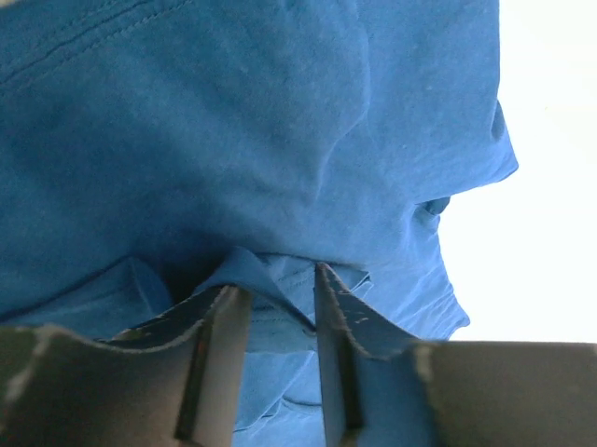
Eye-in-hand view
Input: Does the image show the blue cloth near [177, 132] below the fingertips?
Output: No.
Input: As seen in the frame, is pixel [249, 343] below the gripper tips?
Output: Yes.
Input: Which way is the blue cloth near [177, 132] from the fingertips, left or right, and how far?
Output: 0.033 m to the left.
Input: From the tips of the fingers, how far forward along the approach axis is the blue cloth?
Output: ~0.018 m.
